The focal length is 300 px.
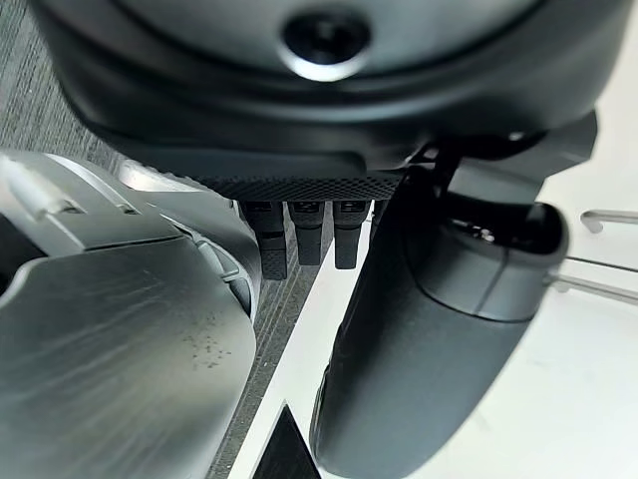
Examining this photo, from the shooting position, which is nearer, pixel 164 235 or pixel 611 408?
pixel 164 235

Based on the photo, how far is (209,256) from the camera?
11.9 cm

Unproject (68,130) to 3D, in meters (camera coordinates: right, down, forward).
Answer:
(-0.455, -0.210, 0.513)

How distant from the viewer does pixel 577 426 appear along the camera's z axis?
0.221m

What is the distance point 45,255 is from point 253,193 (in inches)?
2.23

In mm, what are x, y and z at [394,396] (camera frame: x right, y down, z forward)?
(13, 31, 65)

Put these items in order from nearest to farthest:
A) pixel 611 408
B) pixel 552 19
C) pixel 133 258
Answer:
pixel 552 19 < pixel 133 258 < pixel 611 408

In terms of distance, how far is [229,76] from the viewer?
0.150 ft

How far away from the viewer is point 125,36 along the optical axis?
41mm

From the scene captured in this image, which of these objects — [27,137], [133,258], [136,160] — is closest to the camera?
[136,160]

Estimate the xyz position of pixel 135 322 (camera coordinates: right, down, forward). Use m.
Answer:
(-0.051, 0.018, 0.078)

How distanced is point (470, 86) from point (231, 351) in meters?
0.103

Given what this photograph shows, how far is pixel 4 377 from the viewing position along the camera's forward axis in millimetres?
51

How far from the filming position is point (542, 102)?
0.154 feet

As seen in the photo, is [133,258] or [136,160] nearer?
[136,160]

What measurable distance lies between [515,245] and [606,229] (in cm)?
26.6

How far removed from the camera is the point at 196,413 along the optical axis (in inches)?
3.38

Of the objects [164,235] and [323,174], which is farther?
[164,235]

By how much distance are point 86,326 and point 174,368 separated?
0.025m

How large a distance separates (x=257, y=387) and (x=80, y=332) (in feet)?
2.427

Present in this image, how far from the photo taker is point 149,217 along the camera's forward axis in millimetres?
103

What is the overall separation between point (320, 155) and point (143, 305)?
6.5cm

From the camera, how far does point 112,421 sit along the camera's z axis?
2.55 inches
